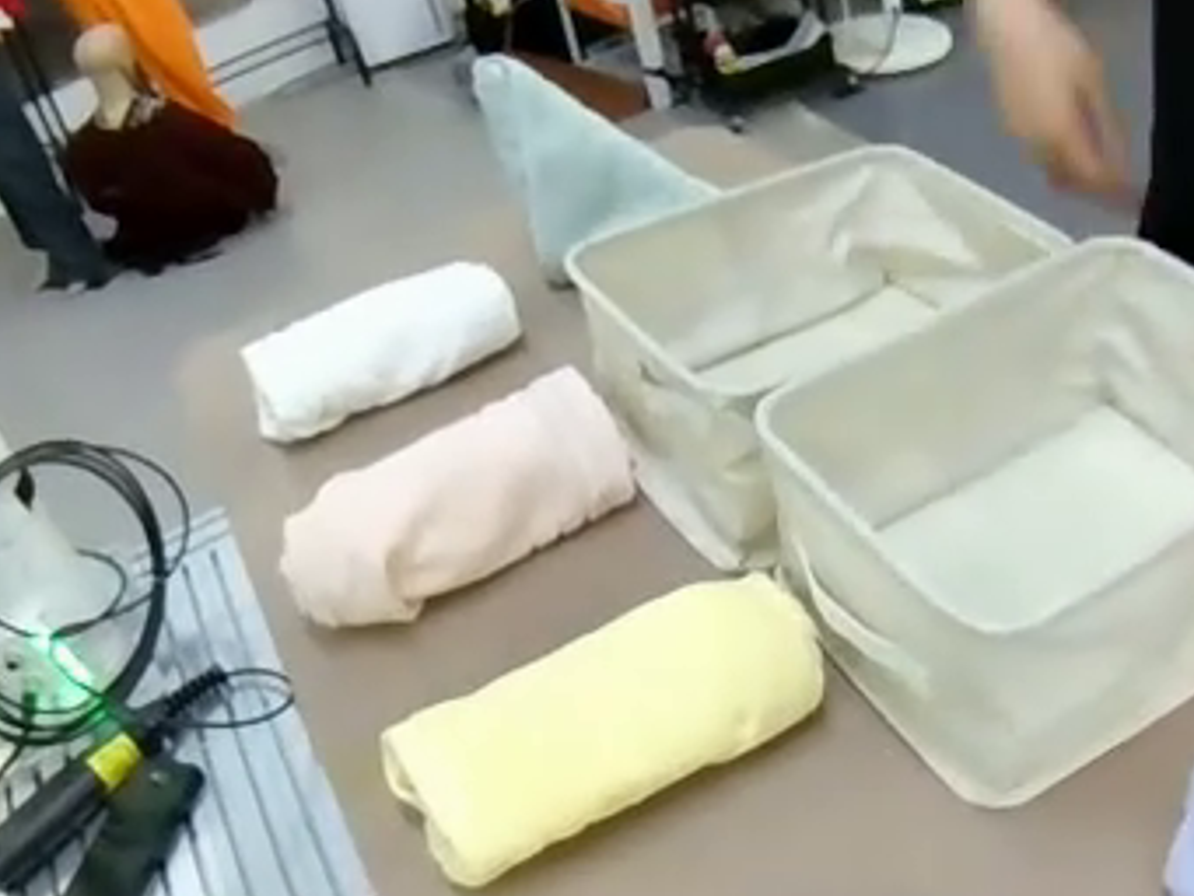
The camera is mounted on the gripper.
In this wrist photo, which way must the white towel seen at [400, 337] be shifted sideways to sit at the horizontal centre? Format: JSON
Answer:
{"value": "right"}
In camera depth, does carrying the yellow towel seen at [712, 670] to the white towel seen at [400, 337] take it farther from the lens or closer to the lens? Format: JSON
Answer:
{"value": "farther"}
If the robot picked up the white towel seen at [400, 337], which way would it have to carry it in the image to reach the yellow towel seen at [712, 670], down or up? Format: JSON
Answer:
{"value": "down"}
